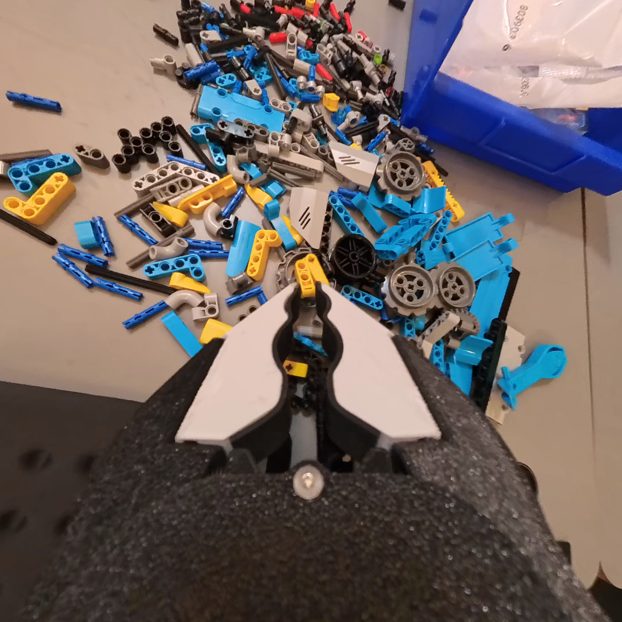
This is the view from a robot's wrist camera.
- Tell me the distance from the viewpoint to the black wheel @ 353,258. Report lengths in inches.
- 7.0 inches from the camera.
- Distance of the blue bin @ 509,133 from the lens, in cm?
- That's 19.6 centimetres.
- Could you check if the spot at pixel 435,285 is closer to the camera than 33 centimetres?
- yes
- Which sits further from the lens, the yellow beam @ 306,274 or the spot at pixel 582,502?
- The spot at pixel 582,502 lies farther out.
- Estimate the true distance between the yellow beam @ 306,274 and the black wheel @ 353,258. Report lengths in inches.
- Close to 1.7 inches.
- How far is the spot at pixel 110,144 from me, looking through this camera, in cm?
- 16.7 centimetres or so.
